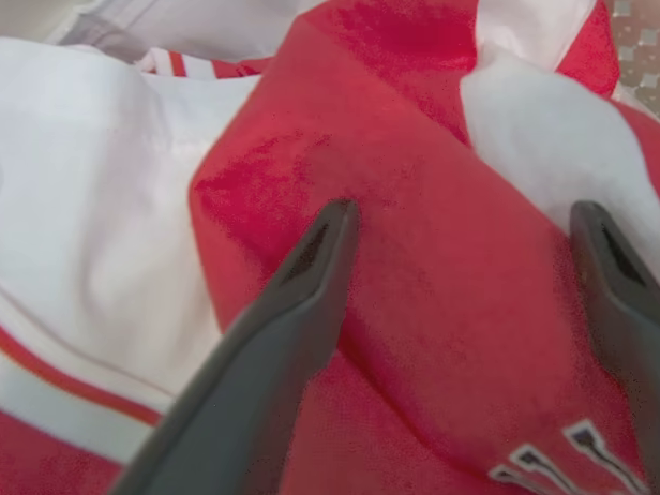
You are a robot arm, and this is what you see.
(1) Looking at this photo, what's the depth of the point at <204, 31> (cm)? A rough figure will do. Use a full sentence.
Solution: Looking through the camera, the point at <204, 31> is about 18 cm away.
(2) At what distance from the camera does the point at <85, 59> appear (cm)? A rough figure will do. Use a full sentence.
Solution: The estimated depth of the point at <85, 59> from the camera is 14 cm.
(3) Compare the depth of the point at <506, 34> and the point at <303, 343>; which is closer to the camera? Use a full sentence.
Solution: From the camera's viewpoint, the closer of the point at <506, 34> and the point at <303, 343> is the point at <303, 343>.
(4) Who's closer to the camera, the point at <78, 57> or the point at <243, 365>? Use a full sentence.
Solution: For the point at <78, 57> versus the point at <243, 365>, closer to the camera is the point at <243, 365>.
